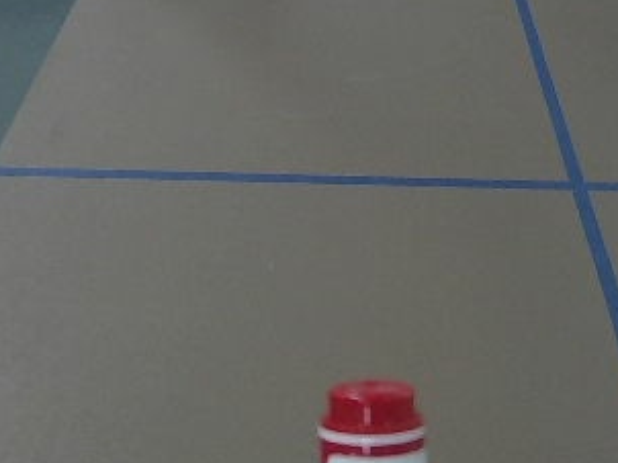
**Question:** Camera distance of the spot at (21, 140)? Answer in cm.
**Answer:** 70.8 cm

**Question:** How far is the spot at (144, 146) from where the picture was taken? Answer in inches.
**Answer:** 27.4 in

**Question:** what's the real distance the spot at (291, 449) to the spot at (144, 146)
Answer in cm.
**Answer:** 30.4 cm

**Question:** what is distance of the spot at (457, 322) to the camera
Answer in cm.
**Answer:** 53.8 cm

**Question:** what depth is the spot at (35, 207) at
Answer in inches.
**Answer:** 25.2 in

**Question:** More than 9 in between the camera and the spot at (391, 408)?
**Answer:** nope

